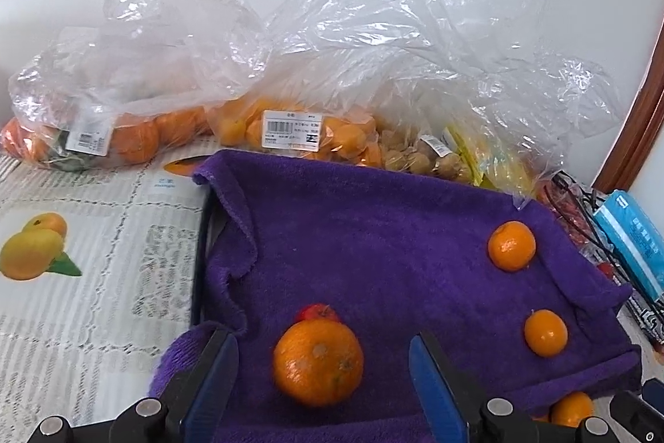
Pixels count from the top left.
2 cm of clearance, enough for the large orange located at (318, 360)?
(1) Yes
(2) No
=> (2)
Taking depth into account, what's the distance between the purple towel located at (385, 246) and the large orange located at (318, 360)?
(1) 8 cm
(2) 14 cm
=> (2)
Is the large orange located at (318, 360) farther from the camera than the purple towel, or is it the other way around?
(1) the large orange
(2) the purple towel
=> (2)
